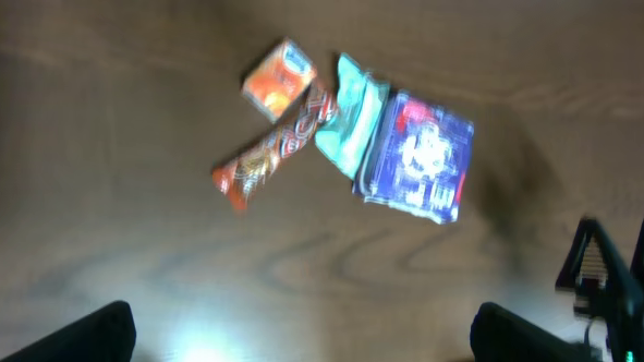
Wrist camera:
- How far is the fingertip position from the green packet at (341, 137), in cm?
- 33.4 centimeters
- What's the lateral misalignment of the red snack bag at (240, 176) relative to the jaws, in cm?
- 6.8 centimeters to the left
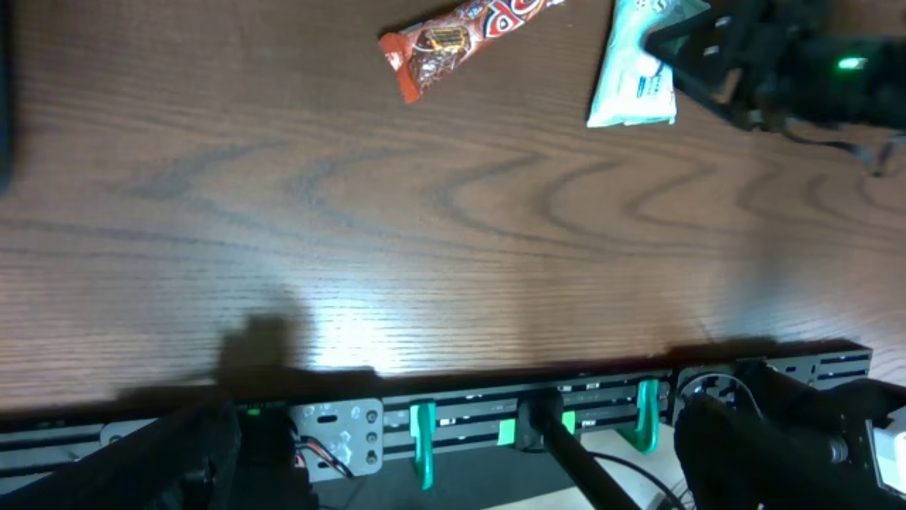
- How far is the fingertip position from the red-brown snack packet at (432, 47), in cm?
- 31.8 centimeters
